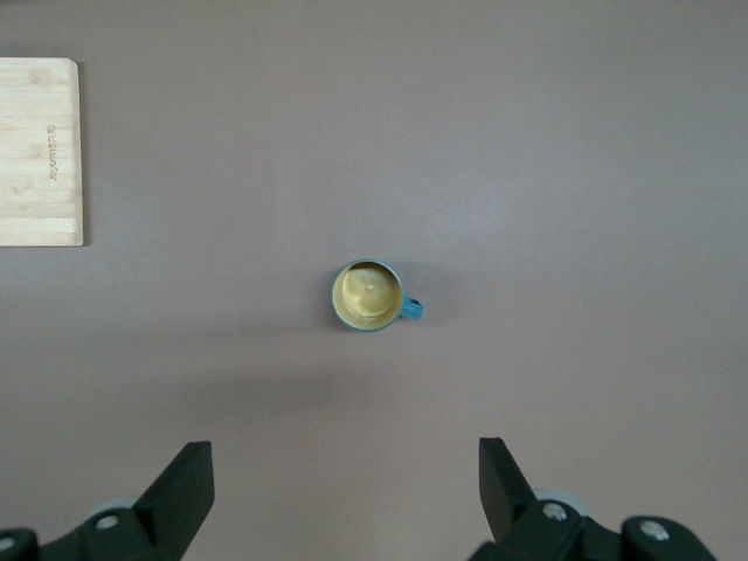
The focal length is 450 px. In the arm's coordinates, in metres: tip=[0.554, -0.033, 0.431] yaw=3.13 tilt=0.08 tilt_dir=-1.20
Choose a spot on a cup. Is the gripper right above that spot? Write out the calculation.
Cup: at (369, 298)
Where the gripper would land: (375, 315)
Offset right in the picture ≈ -0.007 m
Offset up in the picture ≈ 0.021 m
Picture right, in the arm's axes = (cos(yaw), sin(yaw)) = (cos(3.13), sin(3.13)) = (-1.000, 0.012)
Picture up, in the arm's axes = (-sin(yaw), cos(yaw)) = (-0.012, -1.000)
Move = offset right · picture right + offset up · picture up = -0.007 · (-1.000, 0.012) + 0.021 · (-0.012, -1.000) = (0.007, -0.021) m
New position = tip + move = (0.554, -0.033) + (0.007, -0.021) = (0.561, -0.054) m
Length of the move = √(0.007² + (-0.021)²) = 0.022 m
Lined up (within 0.02 m)? 0.022 ≥ 0.02, so no
